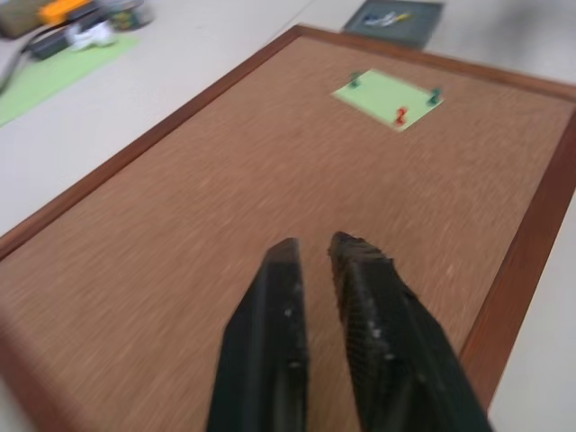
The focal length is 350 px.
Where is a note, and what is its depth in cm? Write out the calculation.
Position in the image: (387, 93)
Edge pixels: (341, 88), (429, 112)
Size in pixels = √((429 - 341)² + (112 - 88)²) = 91 px
True size ≈ 8.0 cm
Distance from the camera = focal length · true size / size in pixels = 350 · 8.0 / 91 = 30.8 cm
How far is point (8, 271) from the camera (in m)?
0.232
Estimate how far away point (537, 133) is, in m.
0.256
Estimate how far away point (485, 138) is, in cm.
25.7
